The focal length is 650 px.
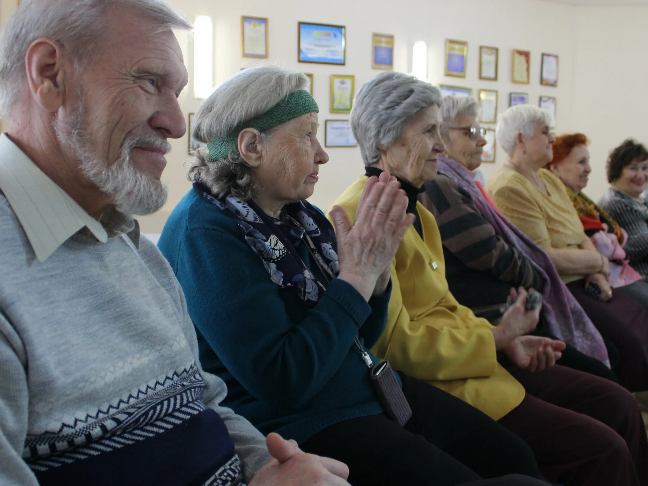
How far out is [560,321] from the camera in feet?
8.55

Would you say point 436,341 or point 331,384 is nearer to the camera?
point 331,384

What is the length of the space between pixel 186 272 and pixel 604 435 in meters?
1.19

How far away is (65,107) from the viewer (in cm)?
96

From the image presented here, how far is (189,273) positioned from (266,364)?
26cm

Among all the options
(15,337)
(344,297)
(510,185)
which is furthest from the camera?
(510,185)

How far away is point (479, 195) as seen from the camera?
2614 millimetres

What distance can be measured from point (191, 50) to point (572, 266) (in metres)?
3.29

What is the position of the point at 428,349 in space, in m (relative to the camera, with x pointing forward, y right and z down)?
(1.84, 0.29, 0.30)

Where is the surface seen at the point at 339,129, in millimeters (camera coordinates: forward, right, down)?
(5799, 136, -1010)

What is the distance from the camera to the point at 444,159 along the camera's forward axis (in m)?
2.68

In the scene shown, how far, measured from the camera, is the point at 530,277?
2.50 m

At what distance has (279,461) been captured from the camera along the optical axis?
983 millimetres

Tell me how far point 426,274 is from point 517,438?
0.55 meters

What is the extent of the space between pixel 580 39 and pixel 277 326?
734cm

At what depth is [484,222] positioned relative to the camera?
7.89 ft

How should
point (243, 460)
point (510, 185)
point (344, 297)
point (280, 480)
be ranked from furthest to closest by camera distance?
point (510, 185), point (344, 297), point (243, 460), point (280, 480)

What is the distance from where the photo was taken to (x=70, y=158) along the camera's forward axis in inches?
38.2

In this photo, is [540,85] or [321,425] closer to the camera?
[321,425]

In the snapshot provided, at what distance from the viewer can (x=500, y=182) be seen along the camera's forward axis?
3.11 meters

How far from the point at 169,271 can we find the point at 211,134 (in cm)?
54

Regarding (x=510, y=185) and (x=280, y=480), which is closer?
(x=280, y=480)

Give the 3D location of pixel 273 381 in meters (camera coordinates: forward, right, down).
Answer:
(1.29, -0.10, 0.27)
